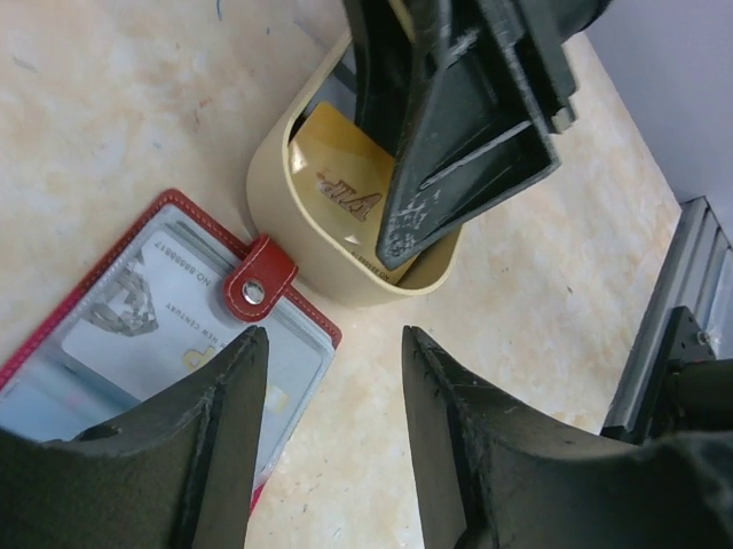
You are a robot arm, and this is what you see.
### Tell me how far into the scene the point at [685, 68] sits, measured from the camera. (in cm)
57.1 cm

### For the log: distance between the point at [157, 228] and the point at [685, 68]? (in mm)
621 mm

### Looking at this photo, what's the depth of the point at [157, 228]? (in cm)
18.0 cm

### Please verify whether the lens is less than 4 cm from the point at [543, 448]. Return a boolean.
false

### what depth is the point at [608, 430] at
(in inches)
14.8 in

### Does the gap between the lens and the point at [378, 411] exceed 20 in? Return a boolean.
false

